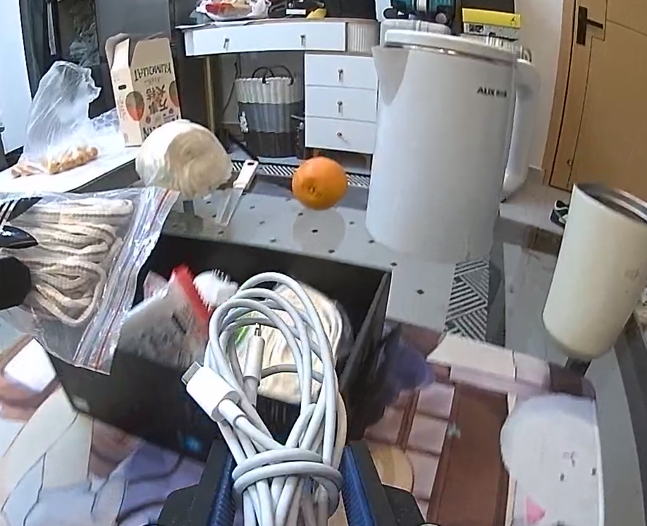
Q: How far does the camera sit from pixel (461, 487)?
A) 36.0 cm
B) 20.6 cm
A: B
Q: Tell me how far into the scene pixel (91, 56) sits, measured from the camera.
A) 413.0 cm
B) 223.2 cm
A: B
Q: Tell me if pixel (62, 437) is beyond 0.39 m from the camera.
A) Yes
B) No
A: B
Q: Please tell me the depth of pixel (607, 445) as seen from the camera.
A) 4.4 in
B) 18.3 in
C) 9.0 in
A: C
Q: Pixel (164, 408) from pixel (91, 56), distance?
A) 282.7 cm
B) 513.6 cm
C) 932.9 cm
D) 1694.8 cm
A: A
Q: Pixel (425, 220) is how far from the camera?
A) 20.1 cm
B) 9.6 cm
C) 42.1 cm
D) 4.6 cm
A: C
